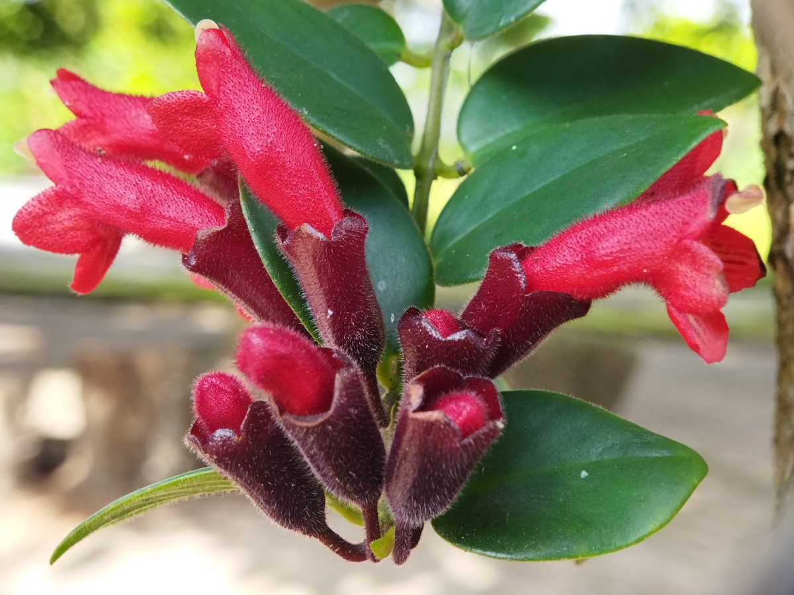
Out of the green leaf located at column 591, row 87 and the red tubular flower located at column 287, row 193, the one further from the camera is the green leaf.
Pixel column 530, row 197 appears at a camera distance of 182 mm.
The range from the camera to the flower bud located at column 320, row 412 is 150 mm.
